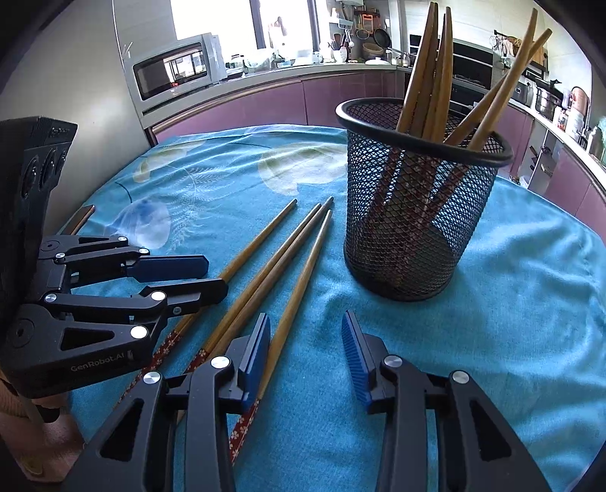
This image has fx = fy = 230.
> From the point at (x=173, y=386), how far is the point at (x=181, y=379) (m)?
Roughly 0.005 metres in a straight line.
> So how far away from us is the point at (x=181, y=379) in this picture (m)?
Roughly 0.072 metres.
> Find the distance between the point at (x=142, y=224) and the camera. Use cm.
The point at (x=142, y=224) sits about 21.8 centimetres away.
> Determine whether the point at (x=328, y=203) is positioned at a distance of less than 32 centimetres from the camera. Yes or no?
Yes
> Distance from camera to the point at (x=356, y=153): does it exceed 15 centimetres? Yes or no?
No
